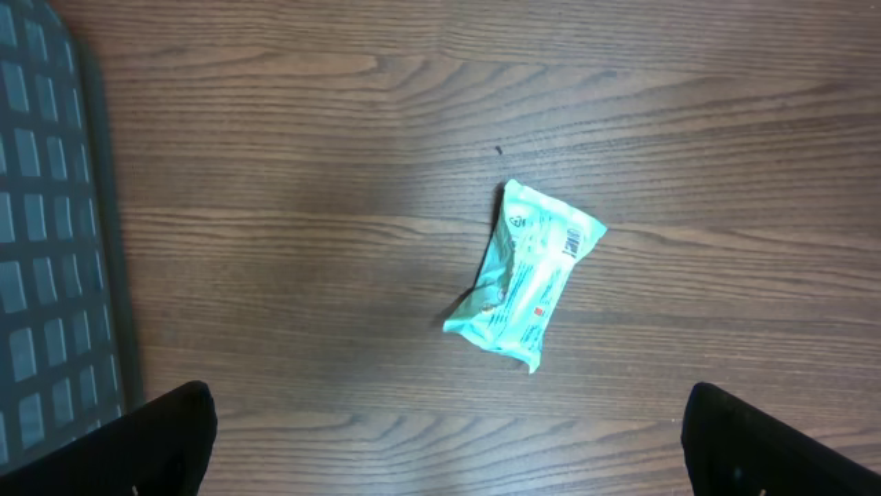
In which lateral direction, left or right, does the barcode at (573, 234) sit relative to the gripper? Going by the photo, right.
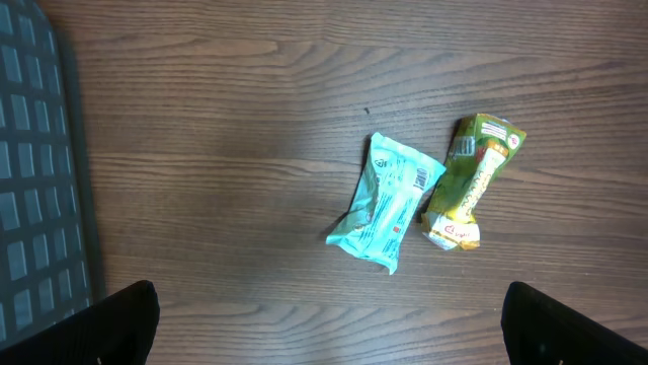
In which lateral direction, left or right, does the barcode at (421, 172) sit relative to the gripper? Going by the photo, right.
